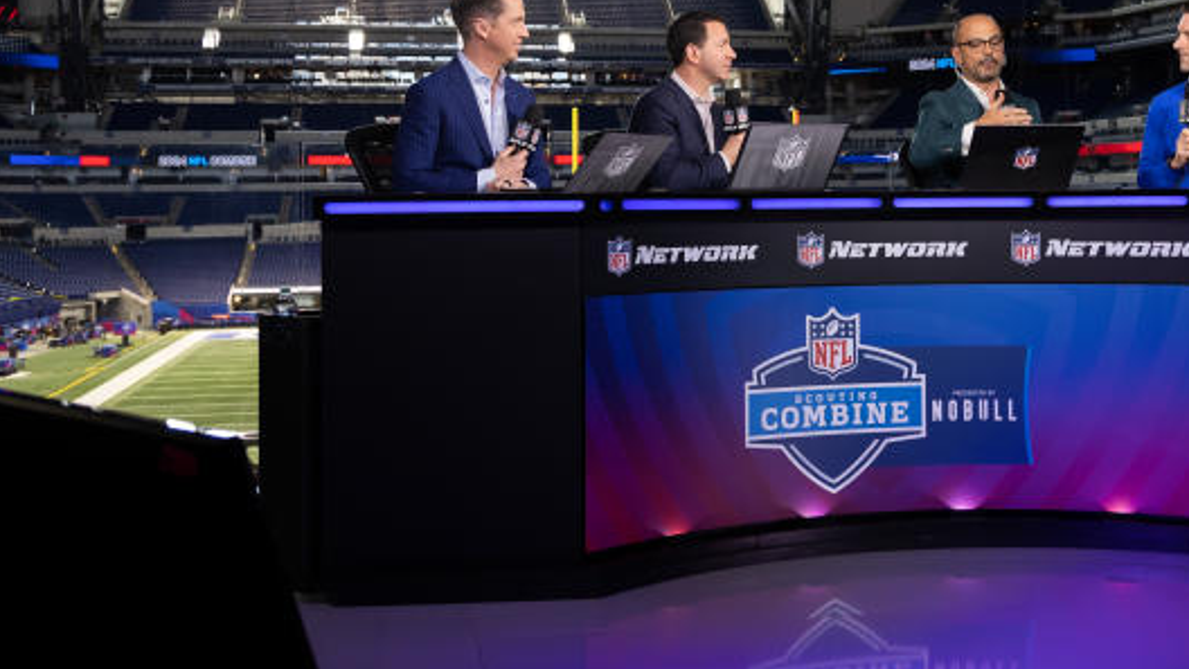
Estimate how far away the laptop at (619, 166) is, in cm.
383.6
